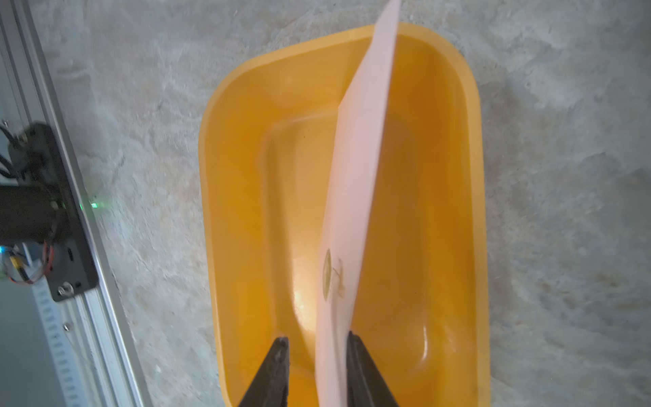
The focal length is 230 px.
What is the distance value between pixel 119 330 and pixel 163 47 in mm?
310

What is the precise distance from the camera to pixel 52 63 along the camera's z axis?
290 millimetres

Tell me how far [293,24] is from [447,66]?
0.15 metres

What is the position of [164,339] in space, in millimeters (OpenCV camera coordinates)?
(-174, 133, 262)

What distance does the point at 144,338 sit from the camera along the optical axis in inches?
10.65

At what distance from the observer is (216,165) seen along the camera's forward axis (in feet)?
0.56

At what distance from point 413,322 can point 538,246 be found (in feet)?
0.34

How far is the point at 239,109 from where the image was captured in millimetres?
173

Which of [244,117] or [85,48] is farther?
[85,48]

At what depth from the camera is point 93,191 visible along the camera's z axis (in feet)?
0.92

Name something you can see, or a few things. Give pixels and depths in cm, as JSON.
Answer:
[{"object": "yellow storage box", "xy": [243, 176], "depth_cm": 19.8}]

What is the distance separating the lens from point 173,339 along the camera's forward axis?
0.849 feet

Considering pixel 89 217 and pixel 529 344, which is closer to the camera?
pixel 529 344

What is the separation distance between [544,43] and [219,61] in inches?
10.46

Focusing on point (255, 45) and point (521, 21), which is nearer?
point (521, 21)

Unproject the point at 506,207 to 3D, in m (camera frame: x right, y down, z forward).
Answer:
(0.142, -0.006, 0.169)

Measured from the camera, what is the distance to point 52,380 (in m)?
0.31

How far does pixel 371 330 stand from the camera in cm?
19.8
